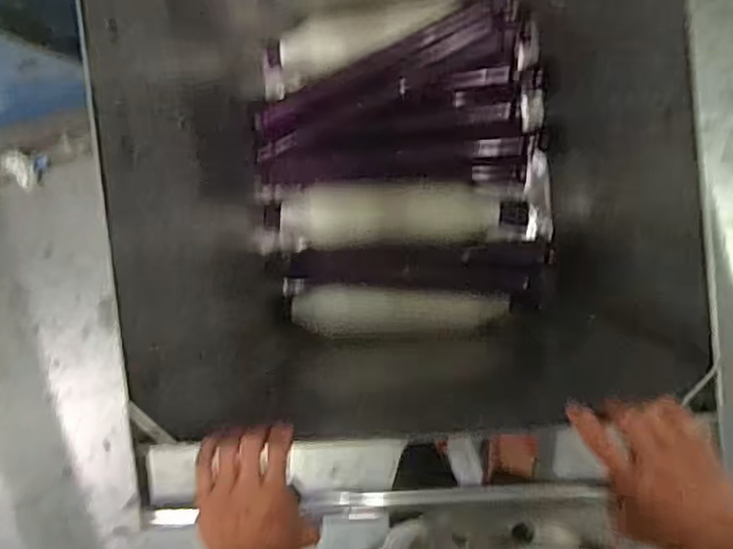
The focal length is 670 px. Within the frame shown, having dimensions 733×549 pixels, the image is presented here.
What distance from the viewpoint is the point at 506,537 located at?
2.013 ft

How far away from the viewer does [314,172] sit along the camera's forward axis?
1103 millimetres

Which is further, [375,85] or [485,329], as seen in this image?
[485,329]

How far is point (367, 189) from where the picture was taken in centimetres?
112.4

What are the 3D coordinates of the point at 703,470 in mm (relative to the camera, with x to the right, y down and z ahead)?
(261, 152, 522)

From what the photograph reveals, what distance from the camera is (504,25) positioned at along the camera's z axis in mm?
1025

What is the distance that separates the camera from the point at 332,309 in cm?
114.4

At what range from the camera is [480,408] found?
1181mm

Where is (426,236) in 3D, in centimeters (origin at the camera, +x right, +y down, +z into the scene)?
(10.2, -6.5, 114.6)

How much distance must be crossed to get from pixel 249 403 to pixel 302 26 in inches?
24.55

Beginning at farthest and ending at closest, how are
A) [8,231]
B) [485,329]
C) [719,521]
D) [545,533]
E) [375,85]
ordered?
[8,231] > [485,329] > [375,85] > [545,533] > [719,521]

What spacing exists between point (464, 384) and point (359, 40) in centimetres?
61.9

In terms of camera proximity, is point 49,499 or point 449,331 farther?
point 49,499

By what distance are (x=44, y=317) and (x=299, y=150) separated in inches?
28.62

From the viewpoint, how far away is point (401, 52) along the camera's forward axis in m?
1.05

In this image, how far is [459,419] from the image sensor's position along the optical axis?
1.18 m

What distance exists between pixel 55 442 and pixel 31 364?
177 mm

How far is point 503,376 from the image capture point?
3.847 ft

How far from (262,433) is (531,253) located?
2.329 ft

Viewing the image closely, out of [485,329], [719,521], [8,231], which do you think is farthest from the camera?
[8,231]

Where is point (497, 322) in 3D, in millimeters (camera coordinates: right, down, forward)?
(227, 84, 1165)

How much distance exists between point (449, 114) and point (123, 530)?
1.14 m

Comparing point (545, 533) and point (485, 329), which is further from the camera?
point (485, 329)
